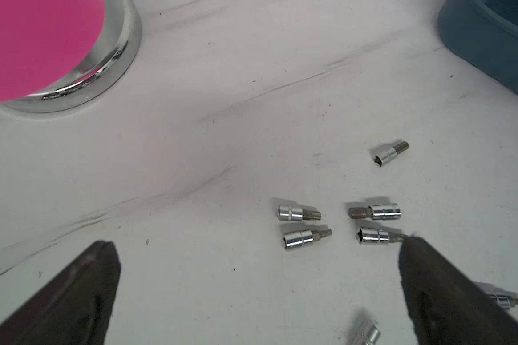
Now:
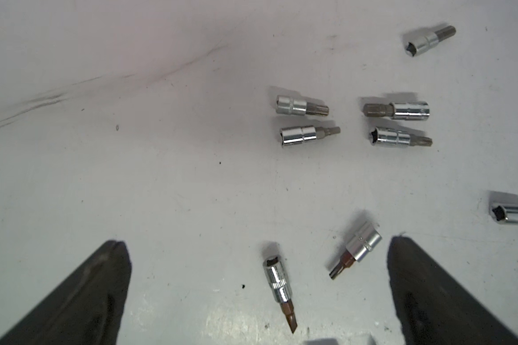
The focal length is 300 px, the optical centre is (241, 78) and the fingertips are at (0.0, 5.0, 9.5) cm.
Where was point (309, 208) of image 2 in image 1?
[313, 309]
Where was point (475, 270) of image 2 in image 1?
out of view
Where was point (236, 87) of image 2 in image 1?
[244, 200]
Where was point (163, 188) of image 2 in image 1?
[185, 298]
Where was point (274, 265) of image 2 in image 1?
out of view
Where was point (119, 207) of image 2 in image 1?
[145, 320]
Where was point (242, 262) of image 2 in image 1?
out of view
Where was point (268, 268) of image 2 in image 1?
out of view
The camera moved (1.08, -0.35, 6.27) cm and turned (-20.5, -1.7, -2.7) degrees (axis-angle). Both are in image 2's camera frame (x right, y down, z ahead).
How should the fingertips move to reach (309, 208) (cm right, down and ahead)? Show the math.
Match in image 1: (313, 309)
Lens distortion: small, but non-square pixels can throw off triangulation
Depth ≈ 18.1 cm
Right of the camera ≈ 4.1 cm
Down from the camera ≈ 7.4 cm
Offset = (right, down, depth) - fingertips = (4.1, 7.4, 18.1) - (0.0, 5.0, 9.5) = (4.1, 2.4, 8.6) cm
Between the fingers? no
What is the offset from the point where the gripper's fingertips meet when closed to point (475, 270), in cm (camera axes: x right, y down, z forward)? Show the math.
Match in image 1: out of view, so can't triangulate
Depth ≈ 18.1 cm
Right of the camera ≈ 14.1 cm
Down from the camera ≈ 10.9 cm
Offset = (right, down, depth) - fingertips = (14.1, 10.9, 18.1) - (0.0, 5.0, 9.5) = (14.1, 5.9, 8.6) cm
Between the fingers? no
